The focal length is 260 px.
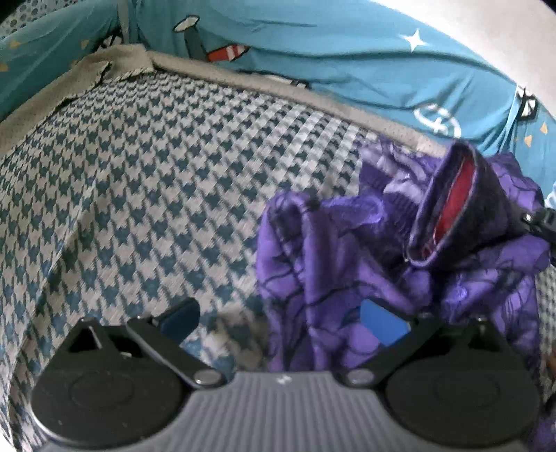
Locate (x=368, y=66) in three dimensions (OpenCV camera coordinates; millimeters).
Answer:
(112, -232, 281)

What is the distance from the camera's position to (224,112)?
26.8 cm

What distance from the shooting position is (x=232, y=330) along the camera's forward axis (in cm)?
14.8

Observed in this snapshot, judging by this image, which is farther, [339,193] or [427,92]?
[427,92]

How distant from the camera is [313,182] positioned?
9.00 inches

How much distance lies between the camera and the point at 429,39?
23.2cm

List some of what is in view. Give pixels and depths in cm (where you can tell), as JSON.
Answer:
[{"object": "checked mat", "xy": [156, 181], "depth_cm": 20.5}, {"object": "purple garment", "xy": [400, 250]}]

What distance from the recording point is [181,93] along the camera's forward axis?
0.898 ft

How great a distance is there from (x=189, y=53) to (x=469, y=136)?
45.2 cm

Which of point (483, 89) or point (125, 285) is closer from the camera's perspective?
point (125, 285)

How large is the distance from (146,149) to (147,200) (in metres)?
0.07

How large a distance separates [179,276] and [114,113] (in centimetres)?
22.2

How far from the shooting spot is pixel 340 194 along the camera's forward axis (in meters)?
0.23

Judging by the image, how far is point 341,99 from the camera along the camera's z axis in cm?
31.8

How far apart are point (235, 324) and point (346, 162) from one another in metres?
0.19

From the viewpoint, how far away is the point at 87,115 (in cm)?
22.6

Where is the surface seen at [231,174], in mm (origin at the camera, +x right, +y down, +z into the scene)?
(-48, -57, 223)

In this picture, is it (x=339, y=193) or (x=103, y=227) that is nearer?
(x=103, y=227)
